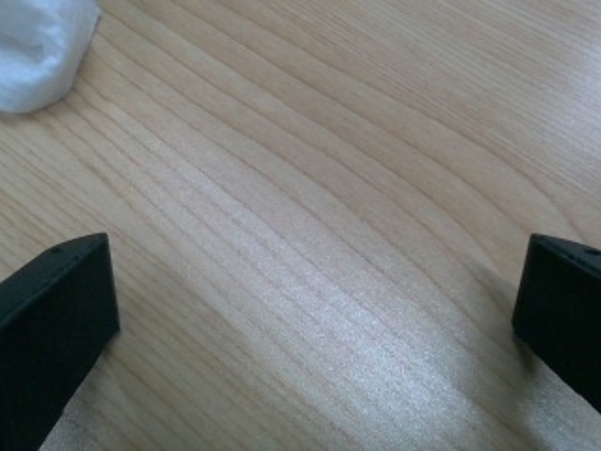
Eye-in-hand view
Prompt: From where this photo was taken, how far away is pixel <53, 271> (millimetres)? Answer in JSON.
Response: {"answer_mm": 63}

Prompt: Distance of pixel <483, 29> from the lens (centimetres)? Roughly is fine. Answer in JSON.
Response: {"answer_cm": 15}

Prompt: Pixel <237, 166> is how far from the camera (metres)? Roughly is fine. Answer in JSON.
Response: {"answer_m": 0.12}

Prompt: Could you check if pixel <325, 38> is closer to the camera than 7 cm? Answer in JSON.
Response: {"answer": false}

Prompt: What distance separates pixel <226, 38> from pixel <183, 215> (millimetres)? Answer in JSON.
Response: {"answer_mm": 69}

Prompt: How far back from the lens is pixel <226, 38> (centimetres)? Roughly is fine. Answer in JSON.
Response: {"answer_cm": 14}

